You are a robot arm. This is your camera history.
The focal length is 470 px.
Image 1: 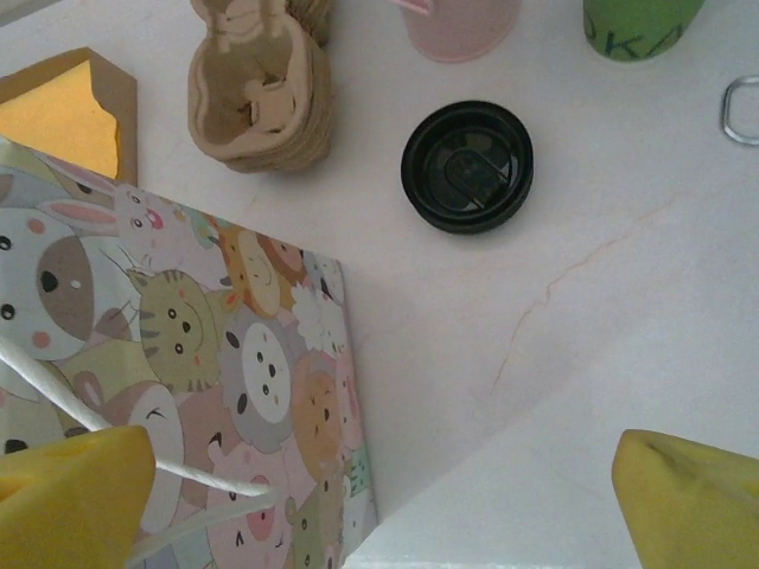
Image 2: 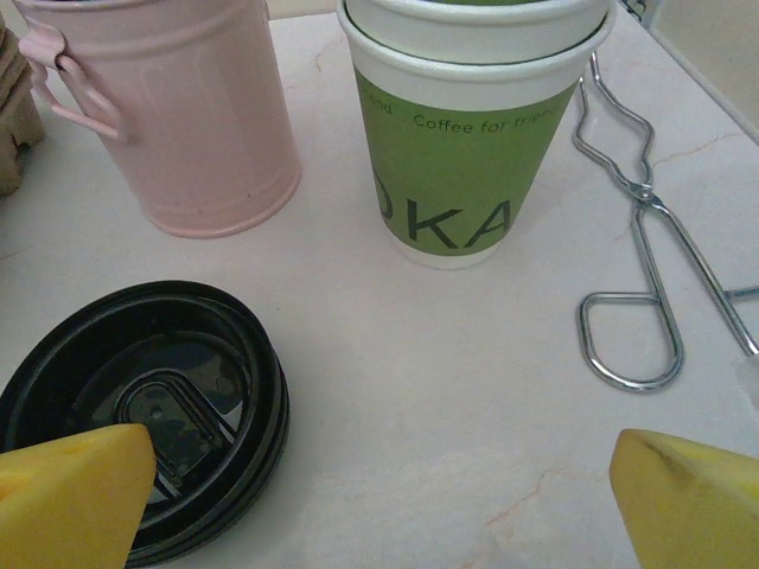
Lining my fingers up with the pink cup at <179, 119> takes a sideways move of 81 mm left.
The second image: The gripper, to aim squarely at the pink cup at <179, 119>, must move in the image up.
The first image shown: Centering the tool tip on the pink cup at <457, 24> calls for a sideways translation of 52 mm right.
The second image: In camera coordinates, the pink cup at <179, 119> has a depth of 183 mm.
